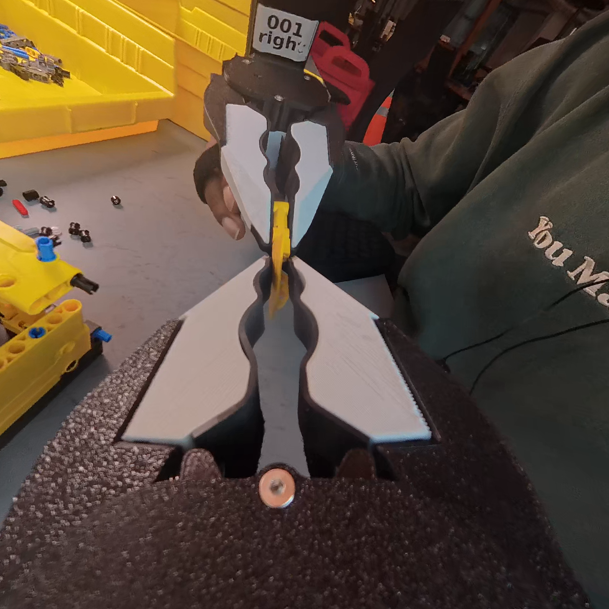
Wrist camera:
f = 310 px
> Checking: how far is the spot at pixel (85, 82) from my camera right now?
Approximately 14.9 inches.
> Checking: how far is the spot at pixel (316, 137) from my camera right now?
Approximately 7.5 inches.
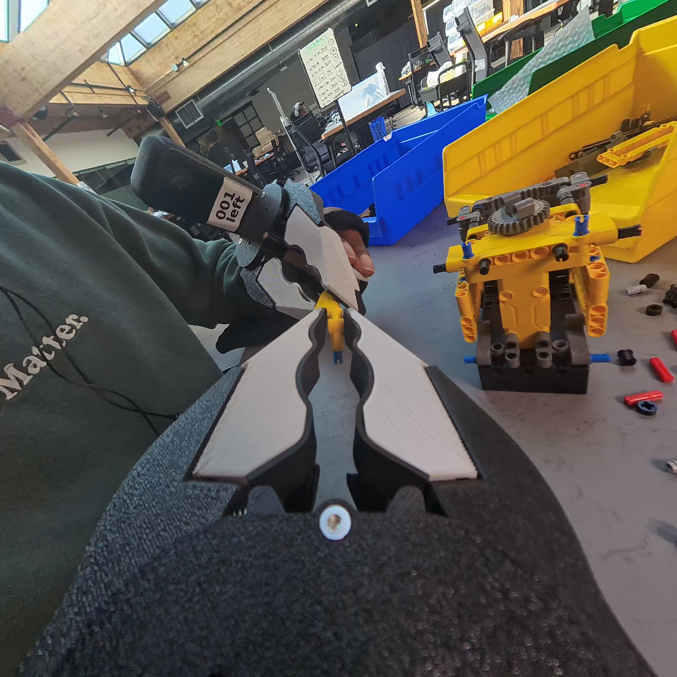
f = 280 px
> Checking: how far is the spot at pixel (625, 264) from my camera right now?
Approximately 9.0 inches.
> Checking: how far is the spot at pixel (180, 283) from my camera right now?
Approximately 15.4 inches.
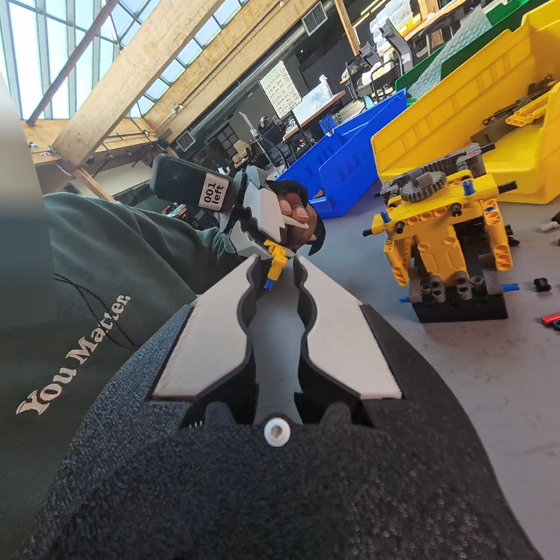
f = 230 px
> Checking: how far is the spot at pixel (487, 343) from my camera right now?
Approximately 6.6 inches.
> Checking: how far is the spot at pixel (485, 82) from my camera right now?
Approximately 13.8 inches.
